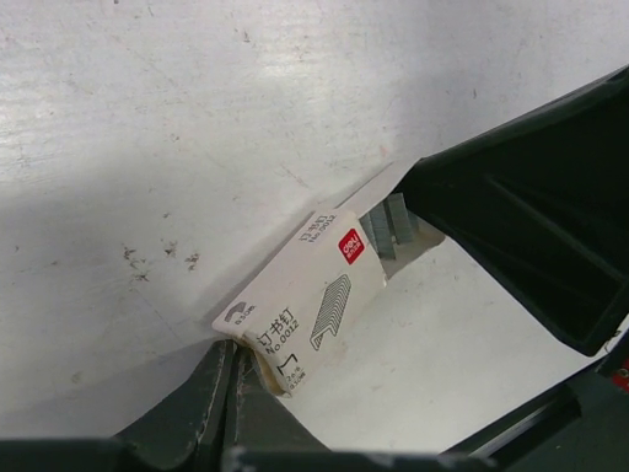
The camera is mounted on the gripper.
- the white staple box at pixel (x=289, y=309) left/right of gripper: Right
